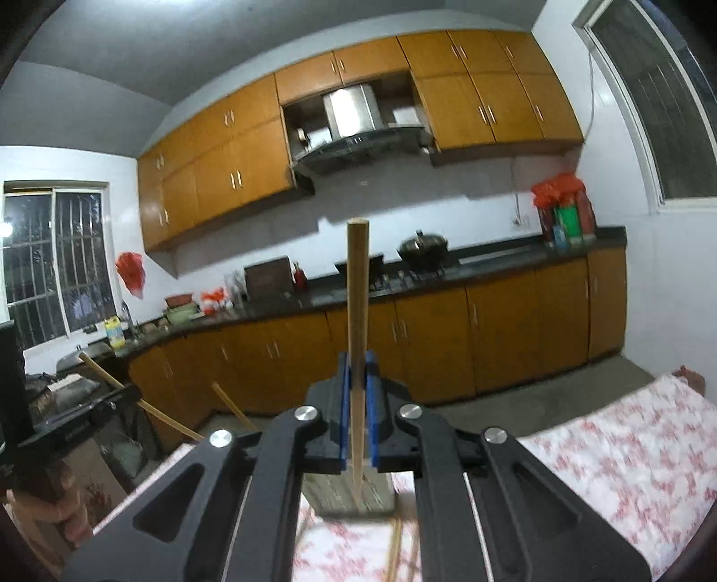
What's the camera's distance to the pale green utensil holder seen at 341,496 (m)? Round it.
0.3 meters from the camera.
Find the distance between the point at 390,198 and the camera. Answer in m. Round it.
The point at 390,198 sits about 1.9 meters away.
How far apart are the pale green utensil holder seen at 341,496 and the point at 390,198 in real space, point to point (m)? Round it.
Estimated: 1.9 meters.
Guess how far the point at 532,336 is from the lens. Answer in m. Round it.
1.3 meters, roughly.
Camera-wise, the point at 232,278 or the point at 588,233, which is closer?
The point at 588,233 is nearer.
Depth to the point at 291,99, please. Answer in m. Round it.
Roughly 1.5 meters from the viewpoint.
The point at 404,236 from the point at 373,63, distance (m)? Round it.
Best guess: 1.3 meters.
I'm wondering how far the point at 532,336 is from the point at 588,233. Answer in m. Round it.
Just about 0.9 meters.
